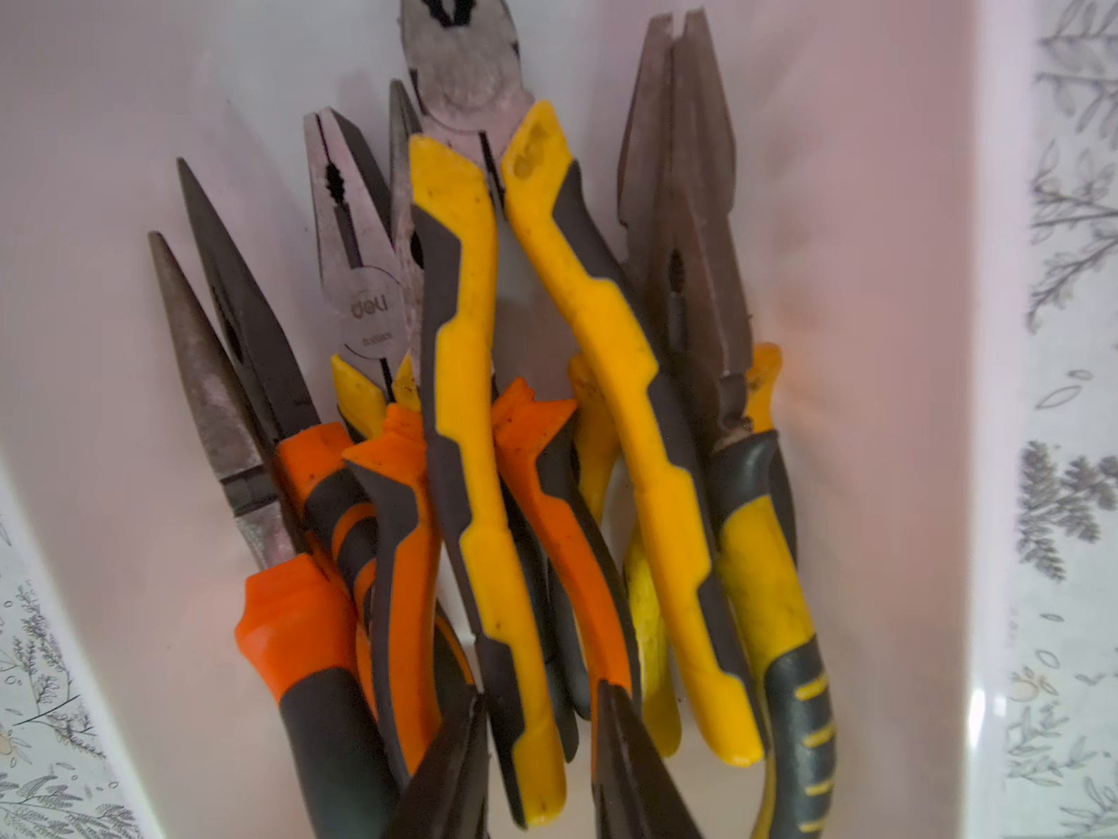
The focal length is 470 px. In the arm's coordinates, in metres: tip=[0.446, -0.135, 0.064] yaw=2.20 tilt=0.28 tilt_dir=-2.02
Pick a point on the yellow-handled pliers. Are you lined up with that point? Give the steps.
Yellow-handled pliers: pixel (495, 144)
Spot straight below the gripper: (556, 701)
Offset right in the image ≈ -0.015 m
Offset up in the image ≈ 0.102 m
Image right, in the arm's axes = (cos(yaw), sin(yaw)) = (cos(2.20), sin(2.20)) = (-0.589, 0.808)
Image up, in the arm's axes = (-sin(yaw), cos(yaw)) = (-0.808, -0.589)
Move = offset right × image right + offset up × image up = -0.015 × (-0.589, 0.808) + 0.102 × (-0.808, -0.589) = (-0.074, -0.072) m
Target = tip + move = (0.446, -0.135) + (-0.074, -0.072) = (0.372, -0.207) m
Length of the move = √((-0.074)² + (-0.072)²) = 0.103 m
Lined up (within 0.02 m)? 0.103 ≥ 0.02, so no
